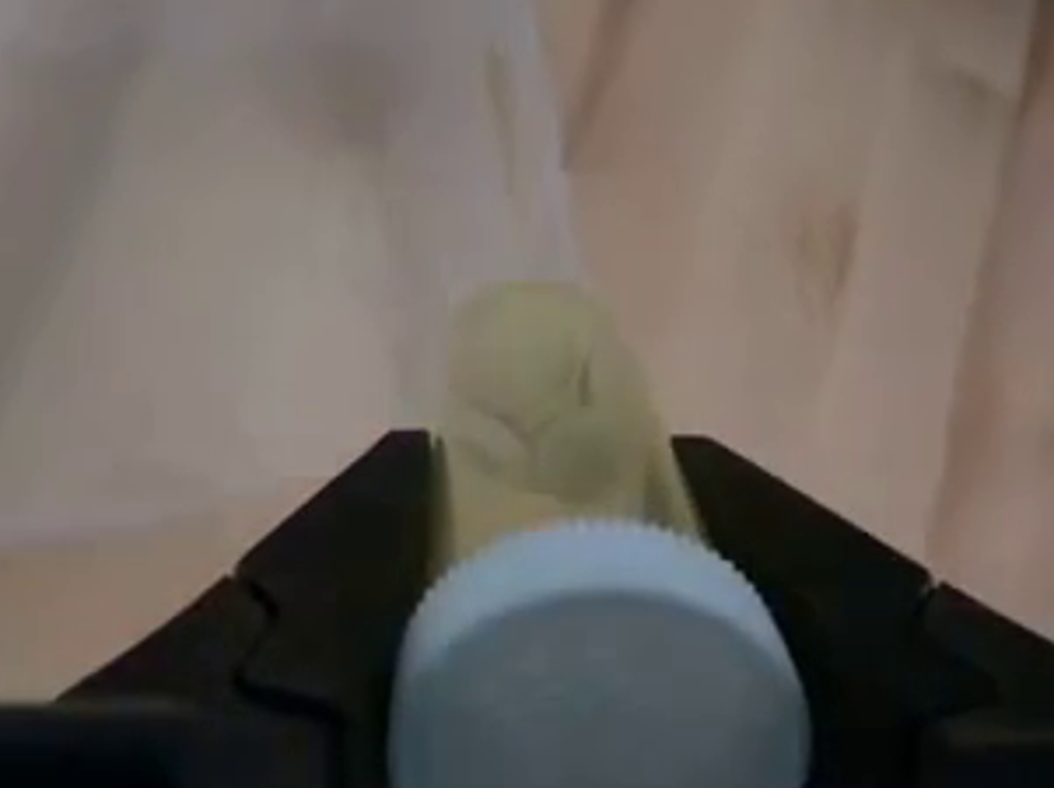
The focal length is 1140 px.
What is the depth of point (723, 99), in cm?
33.5
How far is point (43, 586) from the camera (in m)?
0.258
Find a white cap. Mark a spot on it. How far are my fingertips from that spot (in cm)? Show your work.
Where the fingertips would meet: at (561, 503), depth ≈ 11.0 cm
White cap: at (600, 698), depth ≈ 6.8 cm
Forward = object depth - fingertip depth = 6.8 - 11.0 = -4.2 cm
Right of the fingertips ≈ -0.1 cm
Down from the fingertips ≈ 0.5 cm
Total distance = √(forward² + right² + down²) = √((-4.2)² + (-0.1)² + 0.5²) = 4.2 cm
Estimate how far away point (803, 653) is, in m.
0.071
